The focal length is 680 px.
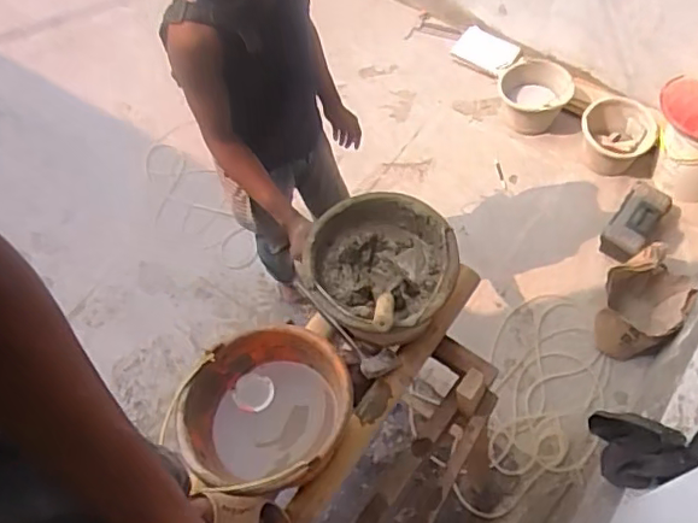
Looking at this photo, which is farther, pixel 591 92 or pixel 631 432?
pixel 591 92

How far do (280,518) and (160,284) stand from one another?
1371 millimetres

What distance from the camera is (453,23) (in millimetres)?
2725

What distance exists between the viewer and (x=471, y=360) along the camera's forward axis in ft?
4.305

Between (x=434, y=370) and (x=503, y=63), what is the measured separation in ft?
4.121

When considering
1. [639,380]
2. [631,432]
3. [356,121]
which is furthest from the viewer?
[639,380]

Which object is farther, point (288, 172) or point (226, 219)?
point (226, 219)

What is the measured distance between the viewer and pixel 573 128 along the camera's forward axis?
251.4cm

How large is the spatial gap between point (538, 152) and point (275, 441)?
1.763 meters

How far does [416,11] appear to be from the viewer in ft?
8.988

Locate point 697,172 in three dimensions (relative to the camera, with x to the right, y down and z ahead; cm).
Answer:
(121.2, -30.8, 230.5)

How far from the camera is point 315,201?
6.003ft

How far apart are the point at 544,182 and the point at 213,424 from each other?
5.777 ft

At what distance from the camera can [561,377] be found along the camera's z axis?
2.179m

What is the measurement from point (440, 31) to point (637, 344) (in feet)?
4.752

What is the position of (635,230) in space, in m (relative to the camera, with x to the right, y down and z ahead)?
(0.987, -0.106, 2.290)

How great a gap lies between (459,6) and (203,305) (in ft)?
5.008

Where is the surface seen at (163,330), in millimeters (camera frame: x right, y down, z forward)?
(-610, 228, 2259)

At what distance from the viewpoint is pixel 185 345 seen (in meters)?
2.258

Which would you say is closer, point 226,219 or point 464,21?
point 226,219

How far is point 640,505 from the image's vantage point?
129.4cm

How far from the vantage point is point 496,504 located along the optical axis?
199.2cm

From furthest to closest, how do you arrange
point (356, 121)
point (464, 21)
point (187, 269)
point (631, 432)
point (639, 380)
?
point (464, 21) → point (187, 269) → point (639, 380) → point (356, 121) → point (631, 432)
